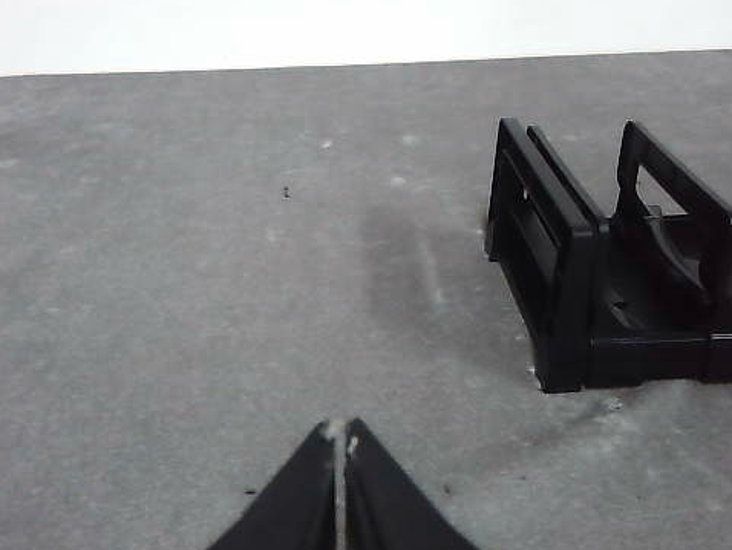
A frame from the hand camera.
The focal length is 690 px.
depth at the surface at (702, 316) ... 309 mm
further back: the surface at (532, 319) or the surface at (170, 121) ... The surface at (170, 121)
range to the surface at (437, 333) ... 335 mm
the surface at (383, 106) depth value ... 597 mm
